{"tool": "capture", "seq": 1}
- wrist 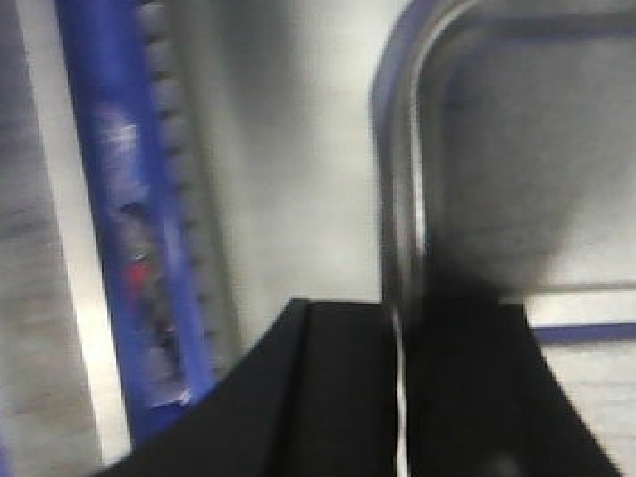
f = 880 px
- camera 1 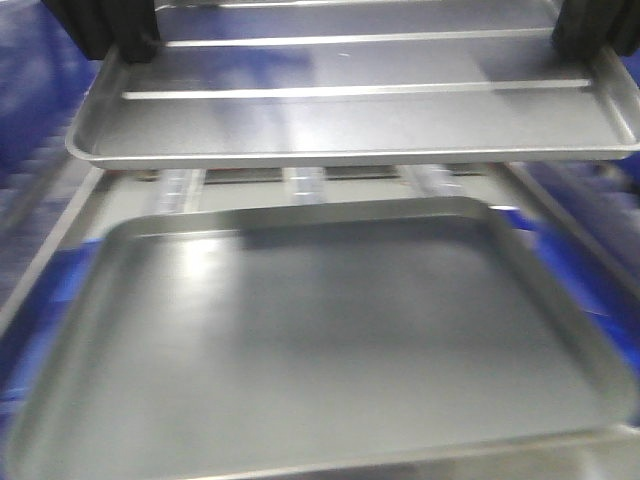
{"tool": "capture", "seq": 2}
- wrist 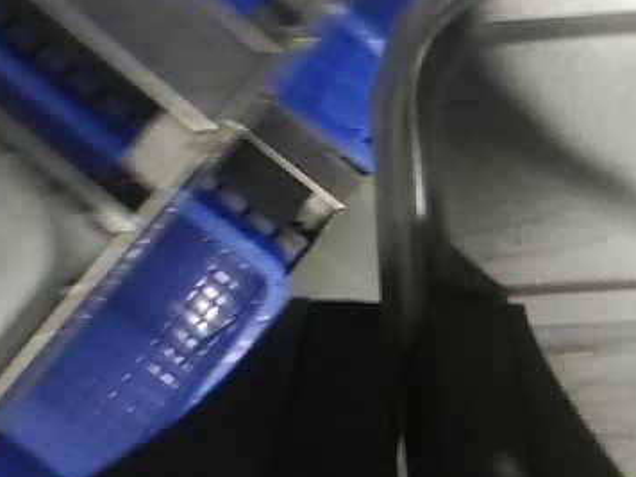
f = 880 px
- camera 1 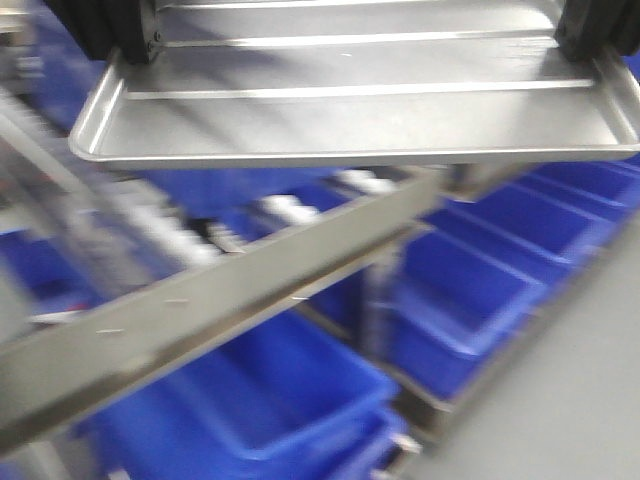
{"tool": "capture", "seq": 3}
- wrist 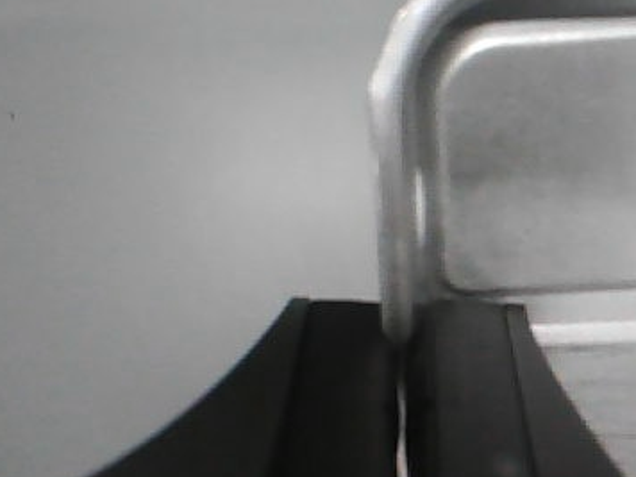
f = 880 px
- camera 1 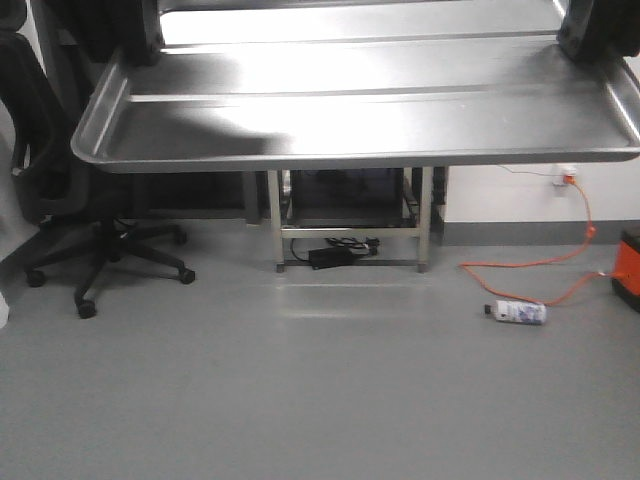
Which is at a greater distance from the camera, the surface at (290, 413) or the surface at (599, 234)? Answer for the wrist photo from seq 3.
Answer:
The surface at (599, 234).
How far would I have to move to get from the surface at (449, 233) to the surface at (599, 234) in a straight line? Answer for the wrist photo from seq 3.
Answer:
22 mm.
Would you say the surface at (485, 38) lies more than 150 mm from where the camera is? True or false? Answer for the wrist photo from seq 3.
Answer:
False.
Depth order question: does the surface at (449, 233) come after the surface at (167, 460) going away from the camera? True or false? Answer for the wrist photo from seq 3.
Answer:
True.
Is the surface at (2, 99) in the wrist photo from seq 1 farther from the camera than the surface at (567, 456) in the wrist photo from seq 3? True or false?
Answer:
True.
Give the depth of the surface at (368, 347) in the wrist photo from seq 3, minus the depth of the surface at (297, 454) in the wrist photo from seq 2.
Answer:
21 mm.
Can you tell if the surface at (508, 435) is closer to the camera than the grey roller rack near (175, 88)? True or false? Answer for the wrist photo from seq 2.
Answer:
True.
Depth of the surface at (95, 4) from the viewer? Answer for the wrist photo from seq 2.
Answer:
331 mm.
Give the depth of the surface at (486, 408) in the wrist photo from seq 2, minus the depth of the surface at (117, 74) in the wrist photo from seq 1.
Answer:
-175 mm.
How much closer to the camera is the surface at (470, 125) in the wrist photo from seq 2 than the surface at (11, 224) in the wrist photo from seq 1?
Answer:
143 mm.
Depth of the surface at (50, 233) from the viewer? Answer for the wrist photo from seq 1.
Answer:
264 mm.
